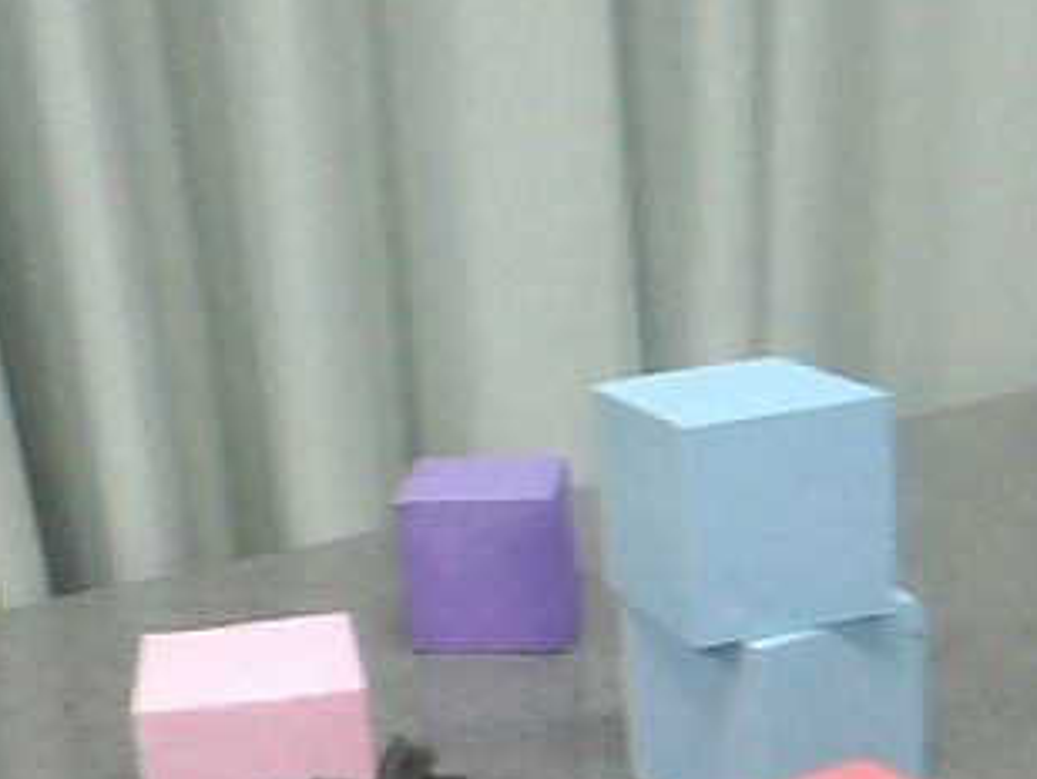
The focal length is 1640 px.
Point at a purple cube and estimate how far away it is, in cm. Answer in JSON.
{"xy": [481, 522], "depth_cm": 59.4}
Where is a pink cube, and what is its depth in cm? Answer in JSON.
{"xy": [250, 706], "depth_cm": 43.5}
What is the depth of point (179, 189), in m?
0.743
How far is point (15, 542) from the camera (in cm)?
72.1
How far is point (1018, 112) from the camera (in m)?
0.886
